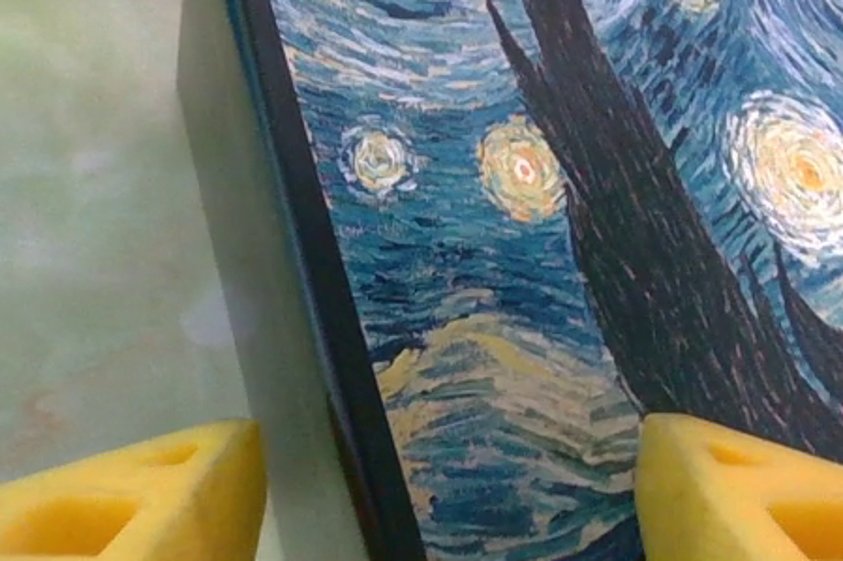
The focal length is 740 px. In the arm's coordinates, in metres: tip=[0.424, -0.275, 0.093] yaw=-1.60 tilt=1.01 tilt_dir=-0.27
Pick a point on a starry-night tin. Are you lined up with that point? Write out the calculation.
Starry-night tin: at (628, 106)
Where the gripper would land, going straight down: (447, 410)
Offset right in the image ≈ 0.028 m
Offset up in the image ≈ 0.048 m
Image right, in the arm's axes = (cos(yaw), sin(yaw)) = (cos(-1.60), sin(-1.60)) = (-0.029, -1.000)
Image up, in the arm's axes = (-sin(yaw), cos(yaw)) = (1.000, -0.029)
Move = offset right × image right + offset up × image up = 0.028 × (-0.029, -1.000) + 0.048 × (1.000, -0.029) = (0.047, -0.029) m
Target = tip + move = (0.424, -0.275) + (0.047, -0.029) = (0.471, -0.304) m
Distance to move = √(0.047² + (-0.029)²) = 0.055 m
Lined up (within 0.02 m)? 0.055 ≥ 0.02, so no
